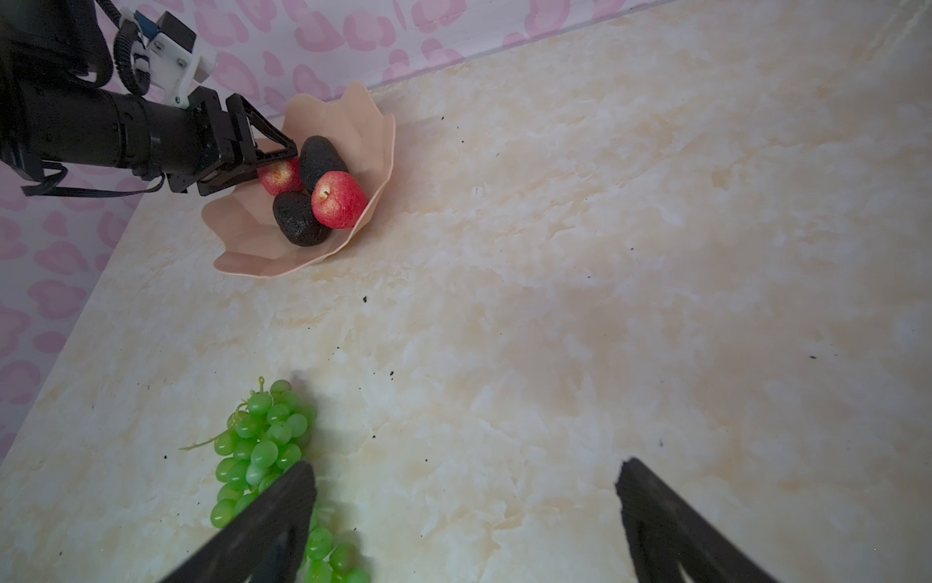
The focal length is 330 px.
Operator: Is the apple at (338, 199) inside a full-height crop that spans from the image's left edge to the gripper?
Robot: Yes
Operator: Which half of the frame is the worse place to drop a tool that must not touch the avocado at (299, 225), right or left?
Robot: Left
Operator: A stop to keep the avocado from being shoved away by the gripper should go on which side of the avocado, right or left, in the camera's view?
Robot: Left
